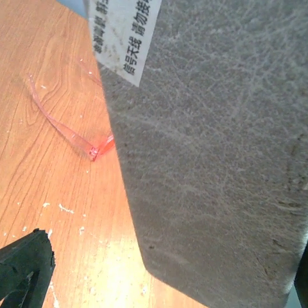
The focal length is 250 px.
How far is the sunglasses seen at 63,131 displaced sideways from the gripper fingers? That's 154 millimeters to the left.
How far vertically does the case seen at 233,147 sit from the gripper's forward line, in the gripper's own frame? Moving 43 millimeters up aligns it.
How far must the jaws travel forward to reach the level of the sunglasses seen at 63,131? The sunglasses seen at 63,131: 269 millimeters.
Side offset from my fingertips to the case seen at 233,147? It comes to 18 millimeters to the right.
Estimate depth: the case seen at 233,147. 73 millimeters.
